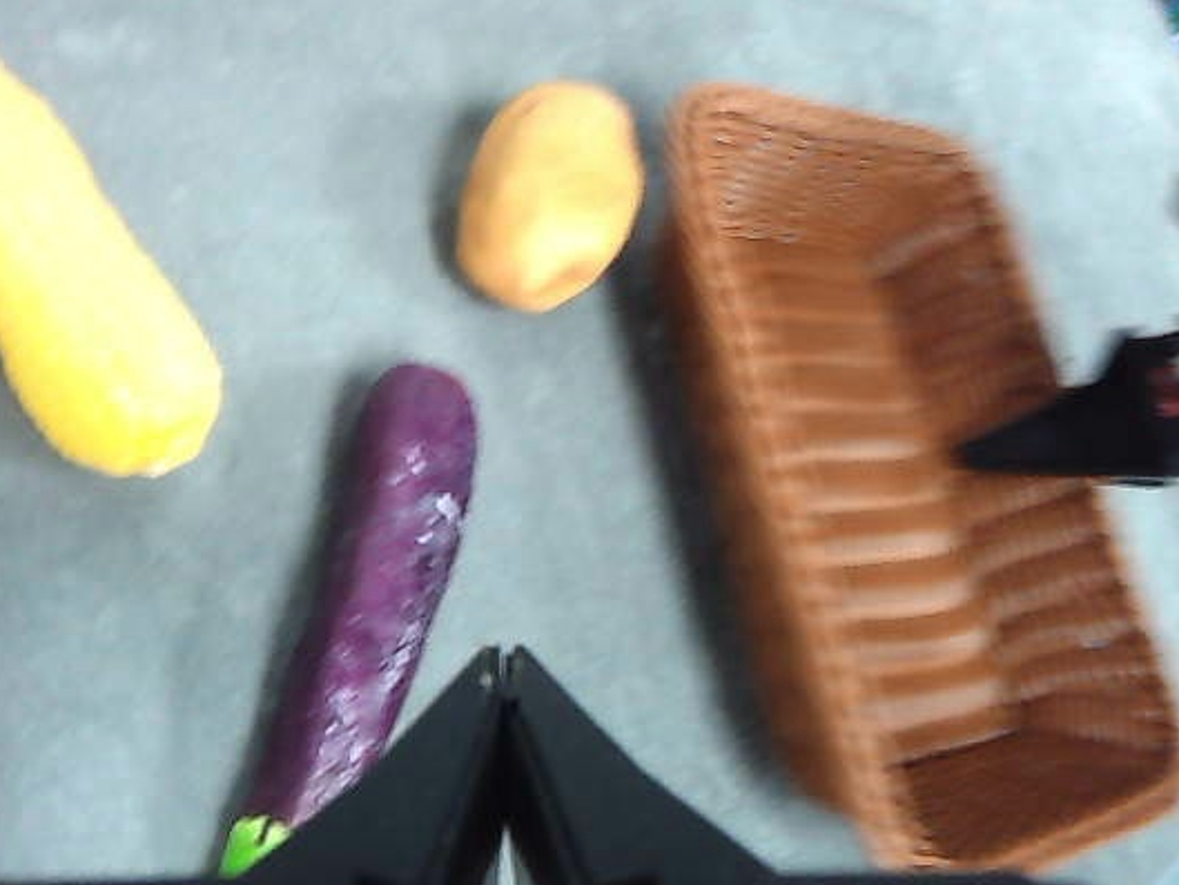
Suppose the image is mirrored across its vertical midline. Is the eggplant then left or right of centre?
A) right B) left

A)

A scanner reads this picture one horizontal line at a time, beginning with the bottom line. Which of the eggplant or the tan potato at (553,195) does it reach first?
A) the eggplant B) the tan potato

A)

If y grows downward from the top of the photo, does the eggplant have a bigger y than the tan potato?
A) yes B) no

A)

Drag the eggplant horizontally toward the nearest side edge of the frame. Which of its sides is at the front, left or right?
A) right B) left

B)

